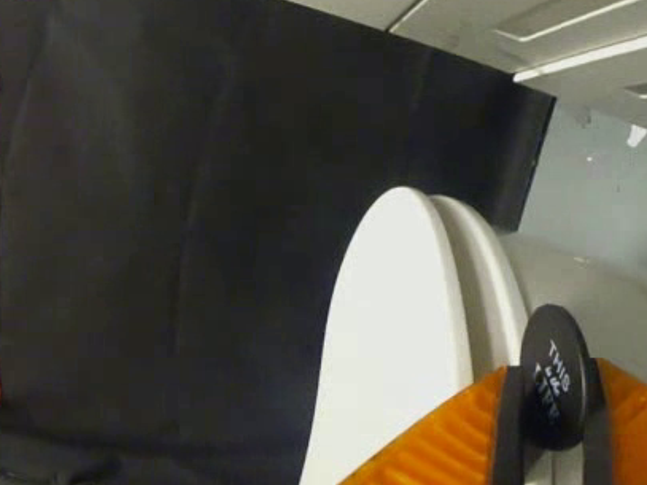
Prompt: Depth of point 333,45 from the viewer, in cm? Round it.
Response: Point 333,45 sits about 87 centimetres away.

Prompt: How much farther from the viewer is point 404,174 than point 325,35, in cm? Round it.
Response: It's 15 centimetres farther away.

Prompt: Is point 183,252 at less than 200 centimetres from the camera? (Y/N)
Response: Y

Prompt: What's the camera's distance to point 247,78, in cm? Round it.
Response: 87 centimetres, roughly.

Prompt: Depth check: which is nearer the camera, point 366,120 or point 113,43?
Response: The nearer one is point 113,43.

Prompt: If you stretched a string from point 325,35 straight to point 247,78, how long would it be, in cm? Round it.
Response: Roughly 16 centimetres in a straight line.

